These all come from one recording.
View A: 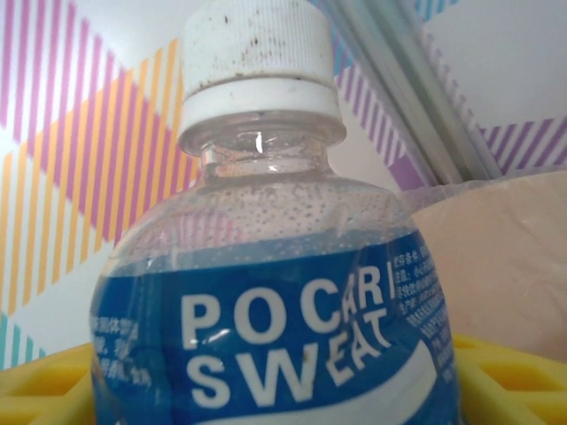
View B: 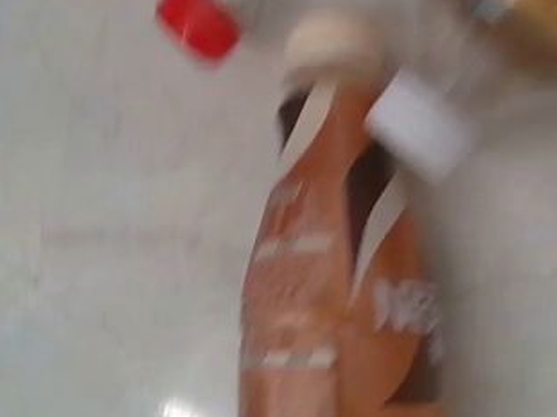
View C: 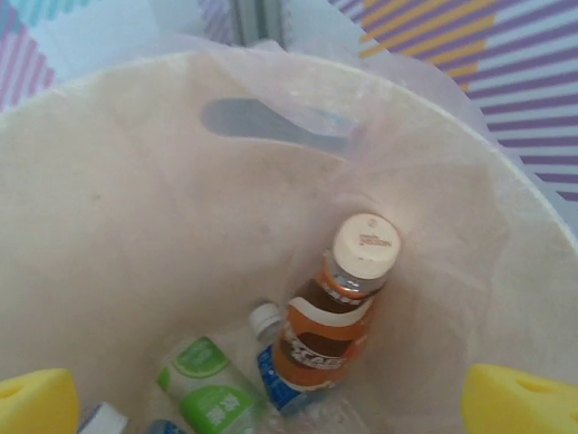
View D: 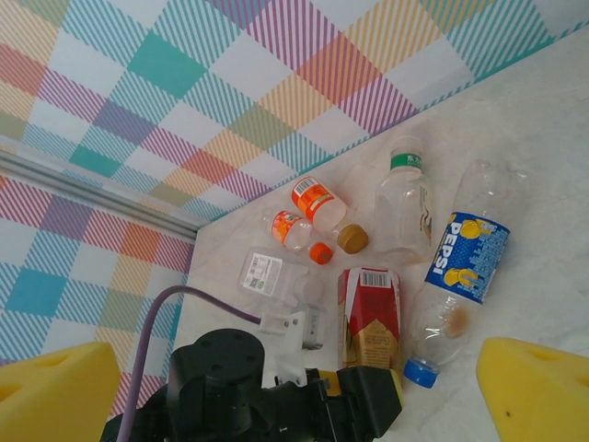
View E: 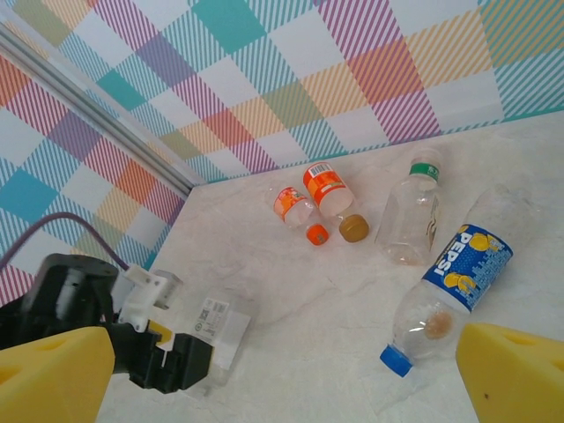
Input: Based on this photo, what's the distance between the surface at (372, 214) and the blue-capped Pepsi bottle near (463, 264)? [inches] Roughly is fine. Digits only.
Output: 8
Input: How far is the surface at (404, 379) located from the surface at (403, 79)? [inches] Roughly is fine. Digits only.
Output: 16
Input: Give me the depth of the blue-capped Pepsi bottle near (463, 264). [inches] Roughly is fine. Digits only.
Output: 14
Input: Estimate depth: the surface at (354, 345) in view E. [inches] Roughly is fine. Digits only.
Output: 17
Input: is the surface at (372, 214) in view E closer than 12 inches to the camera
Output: No.
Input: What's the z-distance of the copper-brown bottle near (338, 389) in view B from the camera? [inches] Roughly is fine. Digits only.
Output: 7
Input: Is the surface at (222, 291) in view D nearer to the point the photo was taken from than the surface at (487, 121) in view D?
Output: No.
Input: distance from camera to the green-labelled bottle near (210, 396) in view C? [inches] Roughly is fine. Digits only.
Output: 13
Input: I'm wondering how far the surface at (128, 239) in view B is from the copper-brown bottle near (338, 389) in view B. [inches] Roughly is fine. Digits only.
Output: 5
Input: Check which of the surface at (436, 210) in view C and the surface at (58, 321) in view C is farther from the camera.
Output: surface at (58, 321) in view C
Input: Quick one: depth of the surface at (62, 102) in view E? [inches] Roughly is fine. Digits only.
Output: 30
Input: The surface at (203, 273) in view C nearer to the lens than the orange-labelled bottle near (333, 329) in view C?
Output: No.
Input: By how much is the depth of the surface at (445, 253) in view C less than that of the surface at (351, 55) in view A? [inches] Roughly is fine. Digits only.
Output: 3
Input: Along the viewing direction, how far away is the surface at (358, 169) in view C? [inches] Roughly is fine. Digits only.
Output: 8
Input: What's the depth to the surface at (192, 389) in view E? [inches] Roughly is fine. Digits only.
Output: 21
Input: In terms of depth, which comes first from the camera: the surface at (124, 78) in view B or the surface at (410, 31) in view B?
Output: surface at (410, 31) in view B
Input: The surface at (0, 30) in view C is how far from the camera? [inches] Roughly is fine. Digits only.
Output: 11
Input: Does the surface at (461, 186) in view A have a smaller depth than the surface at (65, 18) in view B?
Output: Yes.
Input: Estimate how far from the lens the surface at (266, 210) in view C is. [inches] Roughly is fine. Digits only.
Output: 11
